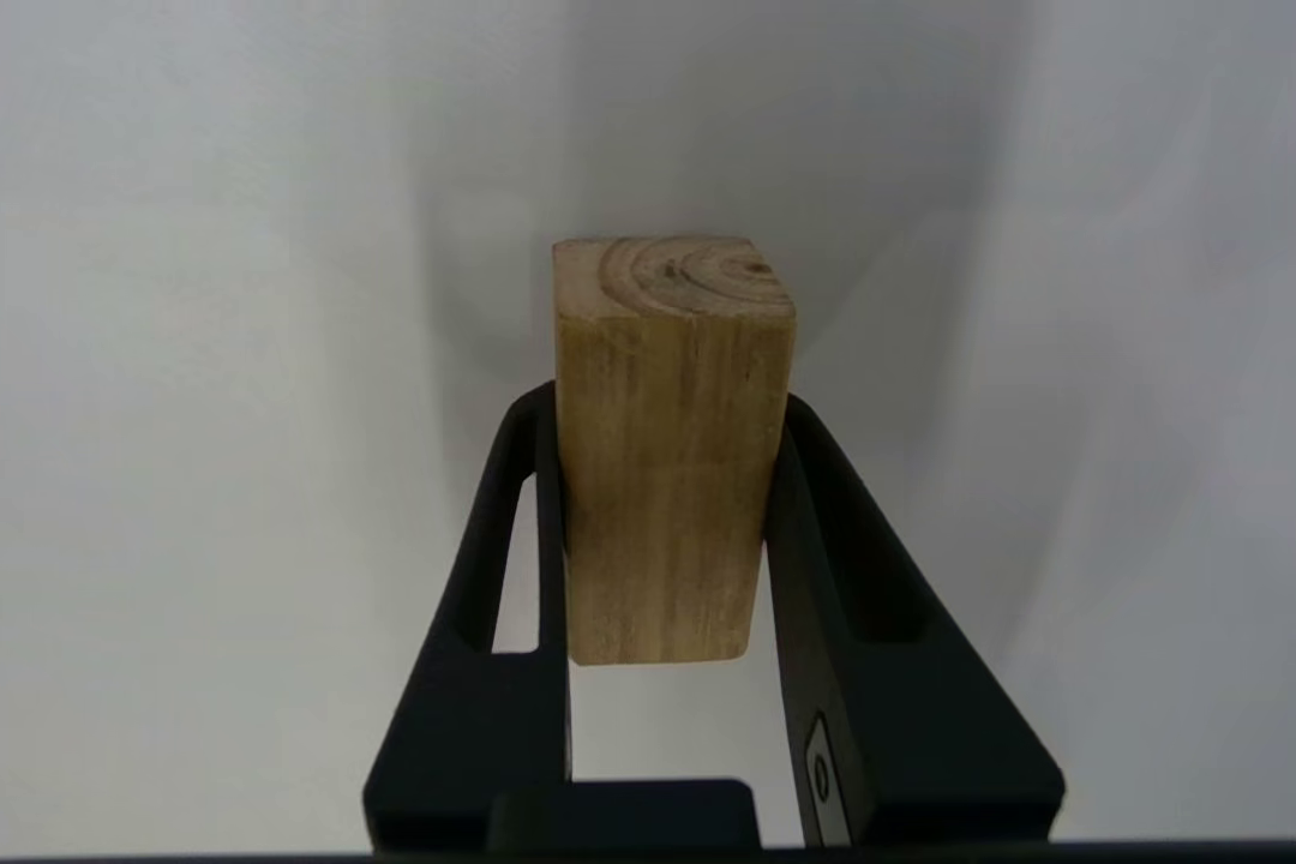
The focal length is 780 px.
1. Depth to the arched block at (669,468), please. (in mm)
100 mm.
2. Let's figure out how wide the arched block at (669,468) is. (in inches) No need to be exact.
1 in.
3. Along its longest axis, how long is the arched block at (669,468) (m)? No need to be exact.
0.06 m.
